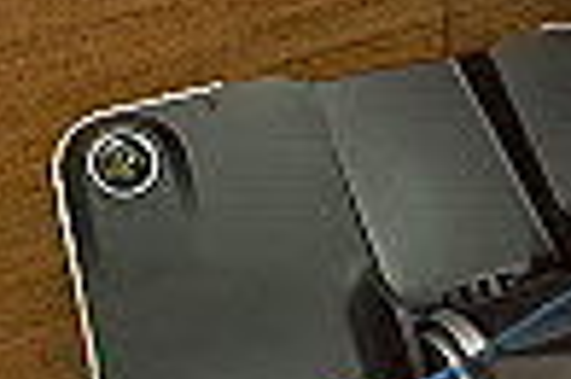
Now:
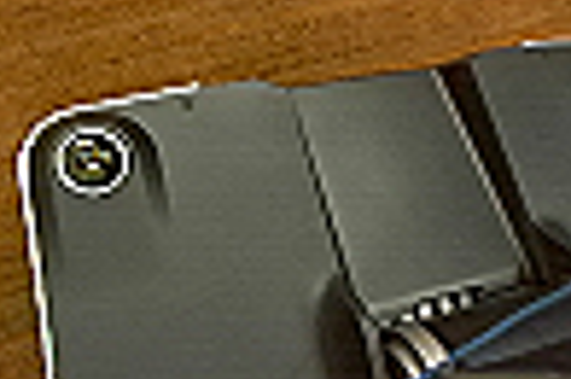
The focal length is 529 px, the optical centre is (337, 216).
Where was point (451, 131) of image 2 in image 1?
[475, 122]
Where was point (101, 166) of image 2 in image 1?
[131, 167]
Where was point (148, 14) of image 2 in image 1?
[163, 16]
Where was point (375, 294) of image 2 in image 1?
[407, 285]
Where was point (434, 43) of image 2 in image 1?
[447, 33]
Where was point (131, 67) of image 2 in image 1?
[148, 69]
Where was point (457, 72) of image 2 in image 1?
[476, 61]
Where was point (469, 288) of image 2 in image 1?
[498, 275]
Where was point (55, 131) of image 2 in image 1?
[83, 136]
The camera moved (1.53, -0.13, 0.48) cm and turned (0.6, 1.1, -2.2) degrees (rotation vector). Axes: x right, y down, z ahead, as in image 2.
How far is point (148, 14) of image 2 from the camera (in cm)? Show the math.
In image 1: (163, 16)
Lens distortion: small
Corrected for the turn = (163, 16) rotated by (-0.6, -1.1, 2.2) degrees = (160, 14)
Shift in x = 160 − 148 = 12 px
Pixels from centre = 160 − 337 = -177 px
Depth = (focal length × move right − pixels from centre × move ahead) / shift = (529 × 1.53 − (-177) × 0.48) / 12 = (809.37 − (-84.96)) / 12 = 894.33 / 12 = 74.5 cm
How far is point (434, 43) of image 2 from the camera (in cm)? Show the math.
In image 1: (447, 33)
Lens distortion: small
Corrected for the turn = (447, 33) rotated by (-0.6, -1.1, 2.2) degrees = (443, 44)
Shift in x = 443 − 434 = 9 px, too small to triangulate
Estimated depth ≈ 81.2 cm
